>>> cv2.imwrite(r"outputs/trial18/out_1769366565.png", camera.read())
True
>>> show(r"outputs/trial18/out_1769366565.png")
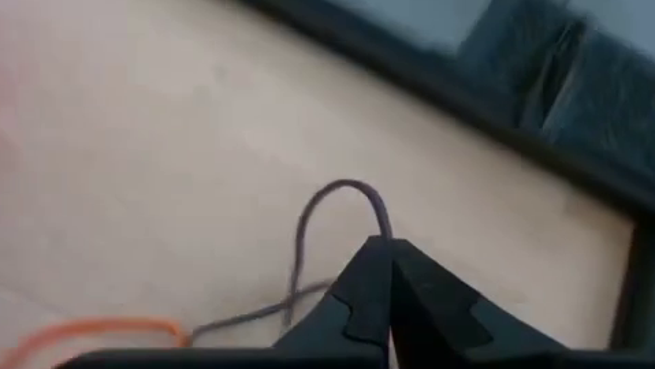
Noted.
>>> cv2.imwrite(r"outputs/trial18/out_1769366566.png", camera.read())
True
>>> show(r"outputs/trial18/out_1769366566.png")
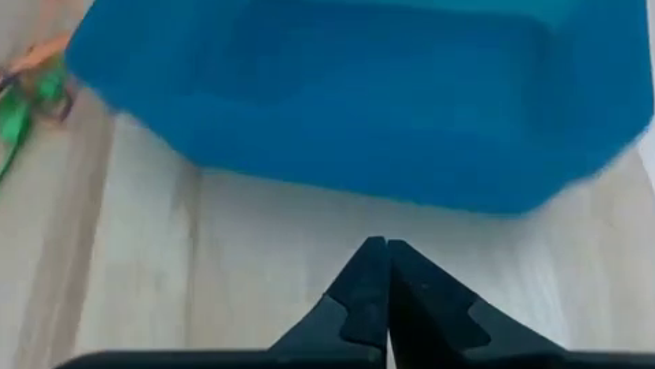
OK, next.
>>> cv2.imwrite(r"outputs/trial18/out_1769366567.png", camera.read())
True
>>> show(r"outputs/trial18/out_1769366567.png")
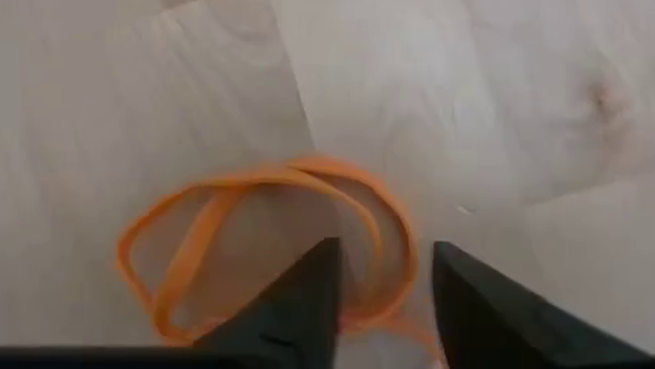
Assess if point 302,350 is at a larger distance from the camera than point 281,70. No
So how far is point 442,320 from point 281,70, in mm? 73
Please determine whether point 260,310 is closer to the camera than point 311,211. Yes
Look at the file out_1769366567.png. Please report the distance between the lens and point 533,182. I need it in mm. 111
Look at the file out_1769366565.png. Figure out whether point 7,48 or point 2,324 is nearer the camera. point 2,324
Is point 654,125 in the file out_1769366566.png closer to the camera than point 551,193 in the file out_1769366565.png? Yes
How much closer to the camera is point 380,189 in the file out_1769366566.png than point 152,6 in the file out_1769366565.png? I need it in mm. 45
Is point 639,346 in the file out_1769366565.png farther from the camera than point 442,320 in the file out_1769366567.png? Yes
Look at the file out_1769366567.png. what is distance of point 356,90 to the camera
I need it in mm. 114
